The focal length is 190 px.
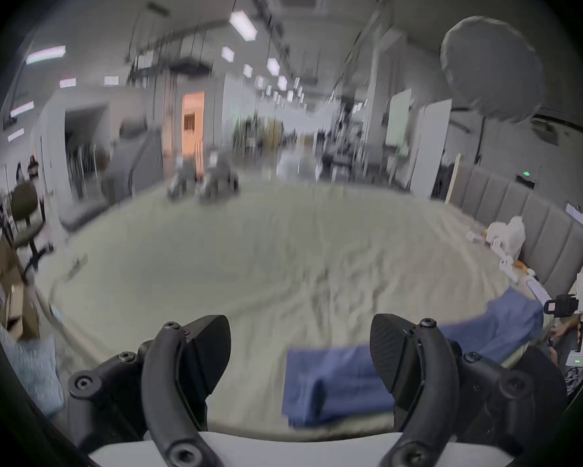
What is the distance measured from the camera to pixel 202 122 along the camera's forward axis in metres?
5.66

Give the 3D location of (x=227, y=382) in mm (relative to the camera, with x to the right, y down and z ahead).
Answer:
(-87, 198, 189)

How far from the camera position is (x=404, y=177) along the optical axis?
11.275ft

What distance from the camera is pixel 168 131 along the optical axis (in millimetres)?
5361

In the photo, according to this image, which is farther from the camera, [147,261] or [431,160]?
[431,160]

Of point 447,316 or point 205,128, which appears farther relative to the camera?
point 205,128

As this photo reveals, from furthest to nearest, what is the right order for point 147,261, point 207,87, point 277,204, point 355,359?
point 207,87
point 277,204
point 147,261
point 355,359

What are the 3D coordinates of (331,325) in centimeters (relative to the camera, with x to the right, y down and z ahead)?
(6.5, 15.5, 28.4)

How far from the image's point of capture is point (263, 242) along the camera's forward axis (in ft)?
1.59

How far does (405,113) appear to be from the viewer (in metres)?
2.92

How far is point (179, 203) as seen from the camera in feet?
2.26

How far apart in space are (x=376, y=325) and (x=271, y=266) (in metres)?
0.32

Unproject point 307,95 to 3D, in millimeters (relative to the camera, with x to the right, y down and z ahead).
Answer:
(530, -5214, 5865)

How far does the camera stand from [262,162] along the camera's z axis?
14.694ft

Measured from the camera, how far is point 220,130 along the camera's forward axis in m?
5.88

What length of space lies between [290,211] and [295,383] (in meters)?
0.55

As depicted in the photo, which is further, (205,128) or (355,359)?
(205,128)

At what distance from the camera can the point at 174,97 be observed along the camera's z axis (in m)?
4.91

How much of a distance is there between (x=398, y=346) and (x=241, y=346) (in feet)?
0.79

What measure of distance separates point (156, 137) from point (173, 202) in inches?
81.60

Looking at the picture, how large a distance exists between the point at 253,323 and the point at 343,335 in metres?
0.15

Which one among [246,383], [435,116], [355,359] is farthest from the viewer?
[435,116]

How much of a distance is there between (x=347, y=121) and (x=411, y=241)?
393.5 centimetres
